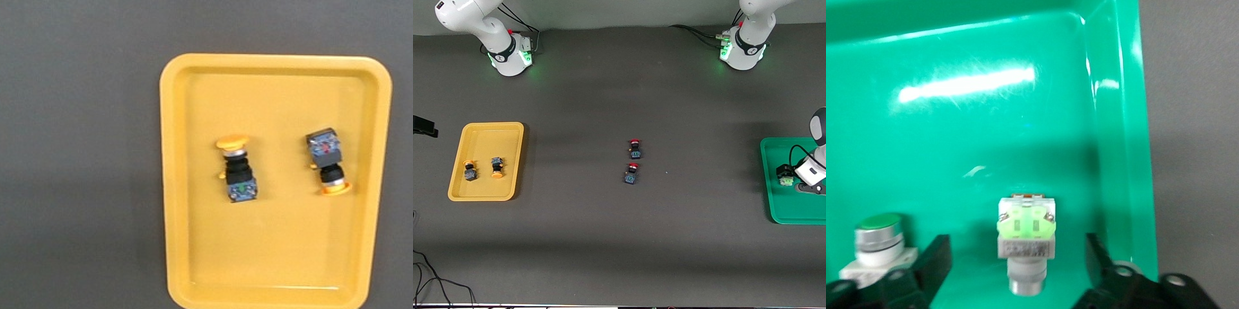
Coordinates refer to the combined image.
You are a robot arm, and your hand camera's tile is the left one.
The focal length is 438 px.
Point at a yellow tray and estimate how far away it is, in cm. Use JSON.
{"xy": [277, 258], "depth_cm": 59.8}
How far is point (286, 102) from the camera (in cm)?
53.4
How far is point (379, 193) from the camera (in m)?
0.540
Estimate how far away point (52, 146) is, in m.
0.563
